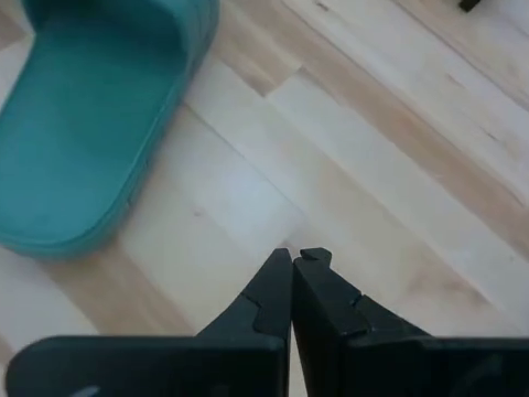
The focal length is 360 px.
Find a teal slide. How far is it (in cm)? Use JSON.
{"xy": [57, 169], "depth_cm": 19.6}
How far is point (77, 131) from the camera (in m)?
0.20
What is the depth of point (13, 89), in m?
0.21
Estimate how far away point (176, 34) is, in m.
0.21
